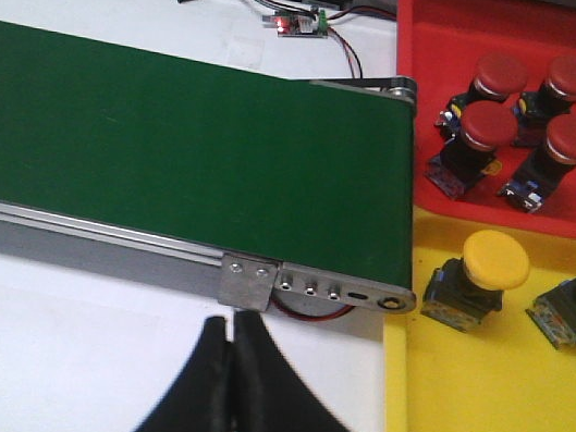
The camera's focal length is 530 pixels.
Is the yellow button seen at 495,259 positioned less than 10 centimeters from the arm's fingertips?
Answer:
nope
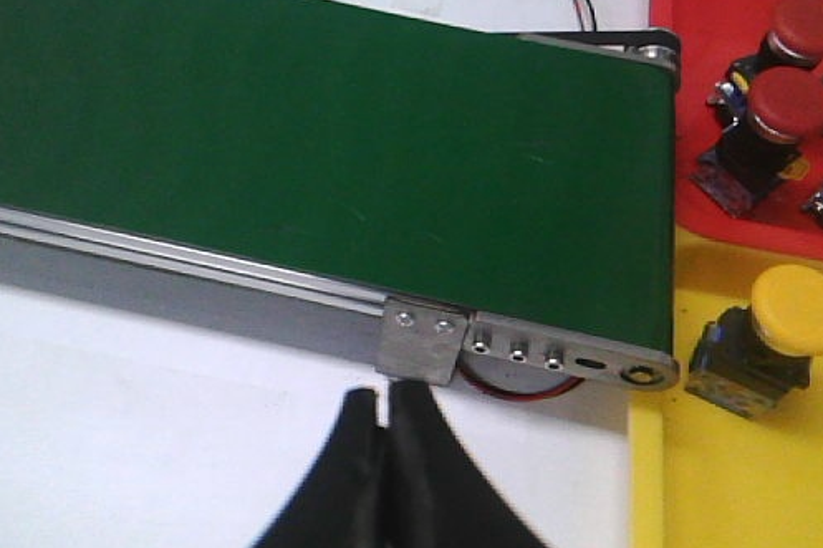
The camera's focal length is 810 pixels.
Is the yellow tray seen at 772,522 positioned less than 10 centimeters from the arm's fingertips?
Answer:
nope
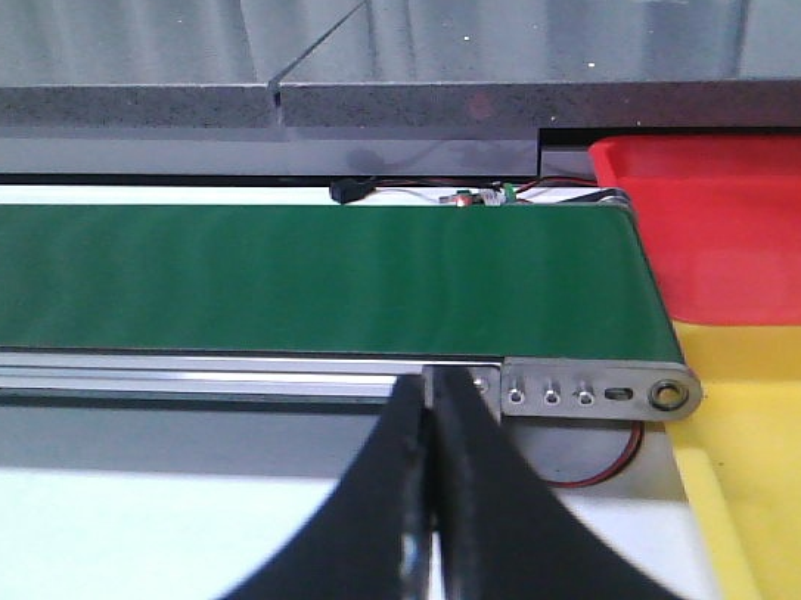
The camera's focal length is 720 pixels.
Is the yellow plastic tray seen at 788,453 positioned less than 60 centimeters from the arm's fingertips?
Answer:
yep
